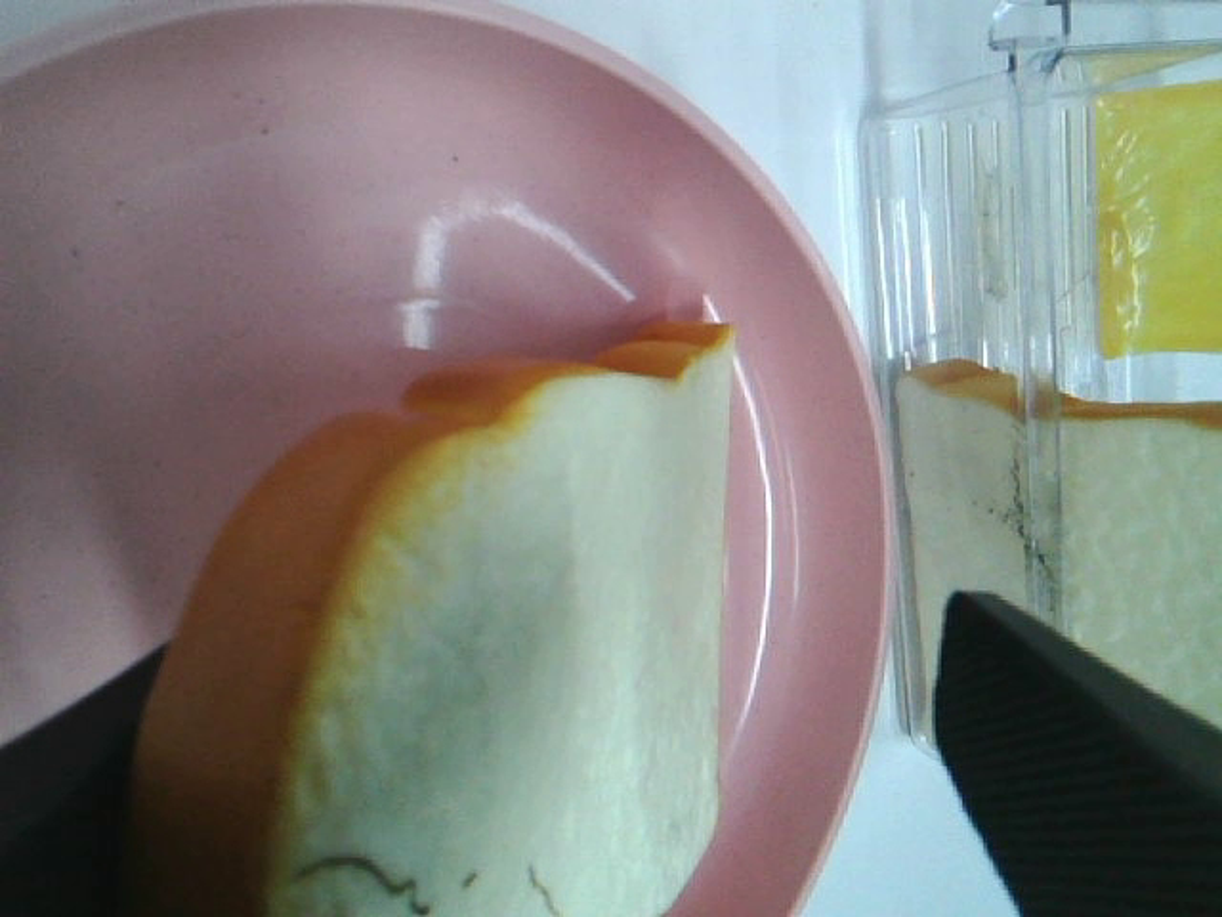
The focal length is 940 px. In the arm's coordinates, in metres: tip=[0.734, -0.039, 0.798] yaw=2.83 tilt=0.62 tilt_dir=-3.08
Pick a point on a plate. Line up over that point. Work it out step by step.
Plate: at (277, 209)
Going straight down, the gripper lands at: (410, 544)
Error right in the image ≈ -0.022 m
Error up in the image ≈ 0.058 m
Image right, in the arm's axes = (cos(yaw), sin(yaw)) = (cos(2.83), sin(2.83)) = (-0.952, 0.307)
Image up, in the arm's axes = (-sin(yaw), cos(yaw)) = (-0.307, -0.952)
Move = error right * image right + error up * image up = -0.022 * (-0.952, 0.307) + 0.058 * (-0.307, -0.952) = (0.003, -0.062) m
Goal = tip + move = (0.734, -0.039) + (0.003, -0.062) = (0.737, -0.101) m
Length of the move = sqrt(0.003^2 + (-0.062)^2) = 0.062 m
Lined up to begin with (within 0.02 m)? 0.062 >= 0.02, so no
